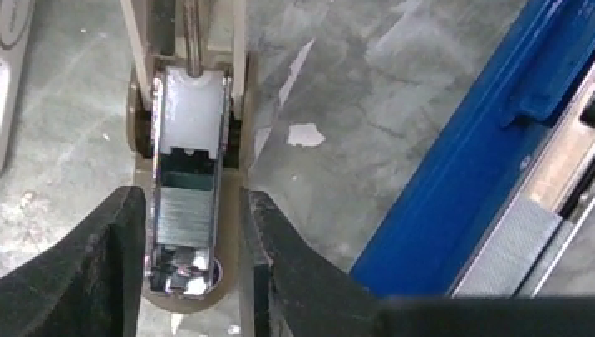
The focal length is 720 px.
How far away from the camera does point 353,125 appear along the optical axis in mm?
180

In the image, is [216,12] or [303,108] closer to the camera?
[216,12]

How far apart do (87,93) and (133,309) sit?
64 mm

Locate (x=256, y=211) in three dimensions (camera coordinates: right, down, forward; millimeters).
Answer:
(-8, 7, 127)

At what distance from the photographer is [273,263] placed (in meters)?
0.101

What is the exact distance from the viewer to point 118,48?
0.174m

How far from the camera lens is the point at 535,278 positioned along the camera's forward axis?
0.159m

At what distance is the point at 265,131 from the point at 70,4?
0.190 ft

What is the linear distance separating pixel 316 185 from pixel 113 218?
71 mm

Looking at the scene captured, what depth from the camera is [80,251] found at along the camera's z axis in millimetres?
104

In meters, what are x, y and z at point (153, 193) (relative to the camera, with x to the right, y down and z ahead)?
(-0.033, 0.006, 0.162)

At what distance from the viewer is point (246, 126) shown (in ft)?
0.524

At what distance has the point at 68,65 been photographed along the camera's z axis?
6.86 inches

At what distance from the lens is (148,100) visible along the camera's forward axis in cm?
15.6

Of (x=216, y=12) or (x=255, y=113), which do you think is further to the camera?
(x=255, y=113)

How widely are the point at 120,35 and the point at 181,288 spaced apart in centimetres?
6.3

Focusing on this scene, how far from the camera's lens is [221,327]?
189 mm

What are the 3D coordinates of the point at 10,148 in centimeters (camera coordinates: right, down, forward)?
(-7.4, -0.5, 17.8)

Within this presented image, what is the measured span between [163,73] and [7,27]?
0.039m
